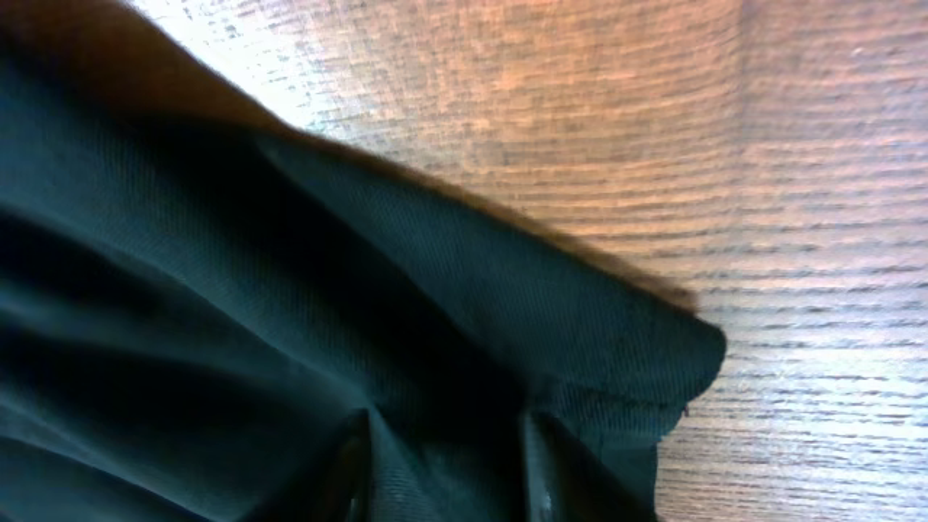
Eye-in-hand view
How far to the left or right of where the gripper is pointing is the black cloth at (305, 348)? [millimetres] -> Something like 35mm to the left.
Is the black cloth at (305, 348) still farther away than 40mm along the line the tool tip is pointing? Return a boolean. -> false
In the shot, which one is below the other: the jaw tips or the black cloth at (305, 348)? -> The jaw tips appear below the black cloth at (305, 348) in the shot.
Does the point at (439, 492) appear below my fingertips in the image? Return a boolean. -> True.
